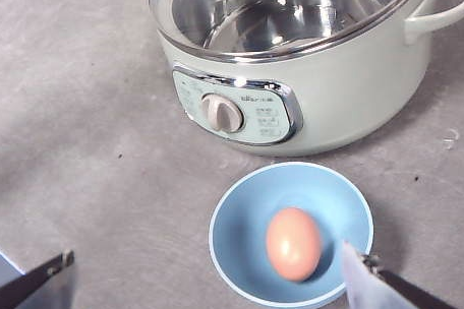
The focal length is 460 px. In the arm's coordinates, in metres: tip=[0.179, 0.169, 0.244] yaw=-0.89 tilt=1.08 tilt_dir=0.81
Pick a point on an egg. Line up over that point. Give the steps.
Egg: pixel (294, 244)
Going straight down, the gripper lands: below the picture
Gap right in the picture ~ 0.019 m
Gap up in the picture ~ 0.116 m
Picture right, in the arm's axes = (cos(yaw), sin(yaw)) = (cos(-0.89), sin(-0.89)) = (0.629, -0.777)
Picture up, in the arm's axes = (-sin(yaw), cos(yaw)) = (0.777, 0.629)
Move = gap right * picture right + gap up * picture up = 0.019 * (0.629, -0.777) + 0.116 * (0.777, 0.629) = (0.102, 0.058) m
New position = tip + move = (0.179, 0.169) + (0.102, 0.058) = (0.281, 0.227) m
Distance to move = sqrt(0.102**2 + 0.058**2) = 0.117 m
Lined up to begin with (within 0.02 m)? 0.117 >= 0.02, so no
